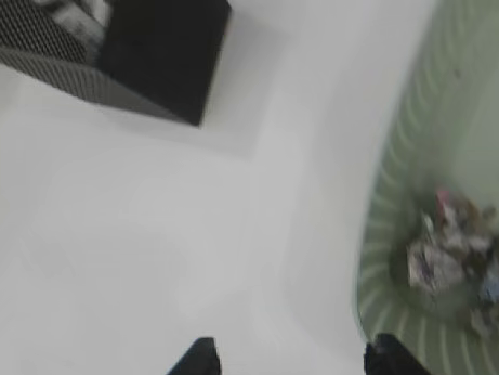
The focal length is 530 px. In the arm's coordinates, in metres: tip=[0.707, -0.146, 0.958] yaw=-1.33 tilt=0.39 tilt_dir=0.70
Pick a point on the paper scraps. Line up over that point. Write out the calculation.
Paper scraps: pixel (465, 266)
Going straight down, the gripper lands at: (338, 263)
Gap right in the image ≈ 0.064 m
Gap up in the image ≈ 0.002 m
Image right, in the arm's axes = (cos(yaw), sin(yaw)) = (cos(-1.33), sin(-1.33)) = (0.238, -0.971)
Image up, in the arm's axes = (-sin(yaw), cos(yaw)) = (0.971, 0.238)
Move = gap right * image right + gap up * image up = 0.064 * (0.238, -0.971) + 0.002 * (0.971, 0.238) = (0.017, -0.062) m
Target = tip + move = (0.707, -0.146) + (0.017, -0.062) = (0.724, -0.208) m
Distance to move = sqrt(0.017^2 + (-0.062)^2) = 0.064 m
Already lined up (within 0.02 m)? 0.064 >= 0.02, so no
